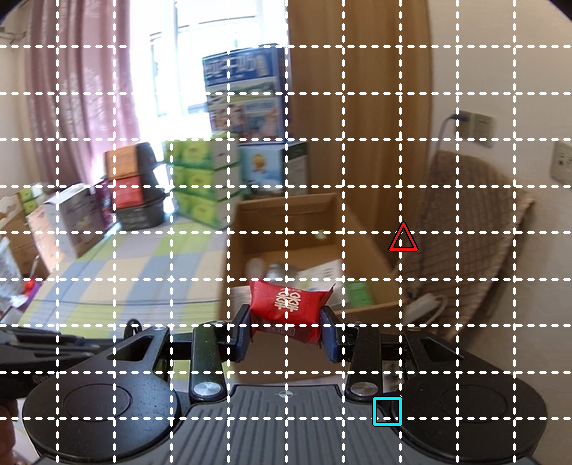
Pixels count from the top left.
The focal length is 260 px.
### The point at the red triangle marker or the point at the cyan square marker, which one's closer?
The point at the cyan square marker.

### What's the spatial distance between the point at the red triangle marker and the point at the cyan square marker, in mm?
1068 mm.

